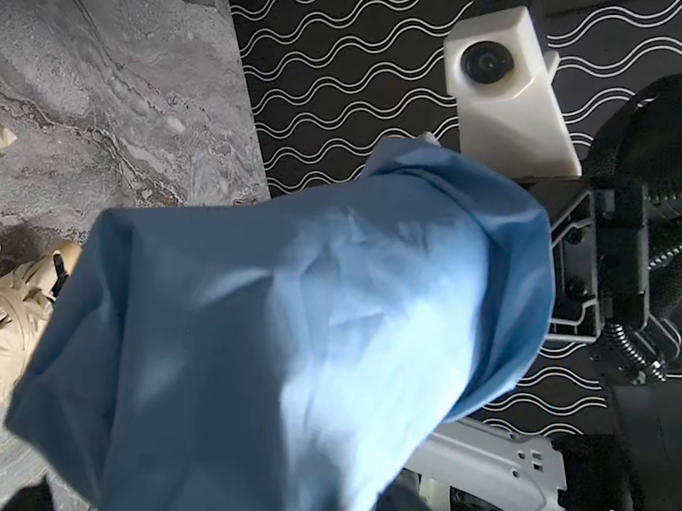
What's the camera's distance to the spot at pixel (214, 97)? 61.9 cm
Please report the distance between the lens and the spot at pixel (2, 264). 31.7 cm
the spot at pixel (164, 145) vs the spot at pixel (420, 8), which is further away the spot at pixel (420, 8)
